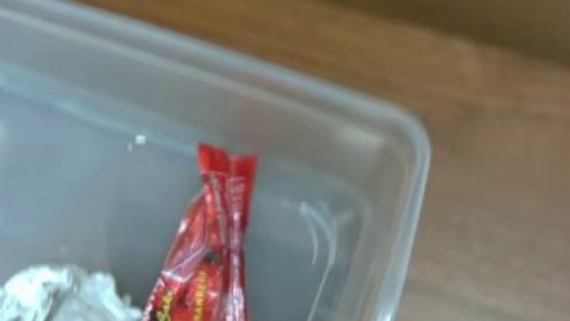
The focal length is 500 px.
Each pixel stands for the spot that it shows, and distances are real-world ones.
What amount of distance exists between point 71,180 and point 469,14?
0.868 ft

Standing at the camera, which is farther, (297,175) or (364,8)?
(364,8)

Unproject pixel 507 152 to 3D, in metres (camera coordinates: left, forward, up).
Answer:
(-0.133, 0.305, 0.004)

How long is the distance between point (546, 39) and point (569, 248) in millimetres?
127

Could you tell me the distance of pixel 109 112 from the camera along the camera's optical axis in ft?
1.021

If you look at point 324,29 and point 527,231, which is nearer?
point 527,231

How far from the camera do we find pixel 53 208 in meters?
0.293

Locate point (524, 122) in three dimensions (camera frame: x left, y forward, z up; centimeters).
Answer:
(-14.6, 31.3, 2.3)

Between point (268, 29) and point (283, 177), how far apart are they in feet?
0.357

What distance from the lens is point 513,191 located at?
296 millimetres

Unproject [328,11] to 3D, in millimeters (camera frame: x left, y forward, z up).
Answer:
(-28, 347, 100)

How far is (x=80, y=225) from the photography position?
0.289m

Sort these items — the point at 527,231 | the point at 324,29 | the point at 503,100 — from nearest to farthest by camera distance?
the point at 527,231 < the point at 503,100 < the point at 324,29

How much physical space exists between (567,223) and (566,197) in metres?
0.016

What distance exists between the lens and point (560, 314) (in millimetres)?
267

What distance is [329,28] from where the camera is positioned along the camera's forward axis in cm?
34.3

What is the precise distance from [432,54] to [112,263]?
23.8 cm

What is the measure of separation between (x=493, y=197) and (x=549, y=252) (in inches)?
1.65

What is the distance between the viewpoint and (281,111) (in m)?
0.221

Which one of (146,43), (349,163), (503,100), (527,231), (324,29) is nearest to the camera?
(146,43)

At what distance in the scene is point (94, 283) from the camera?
249 millimetres

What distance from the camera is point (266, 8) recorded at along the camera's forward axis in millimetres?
351

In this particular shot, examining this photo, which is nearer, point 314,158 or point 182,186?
point 314,158
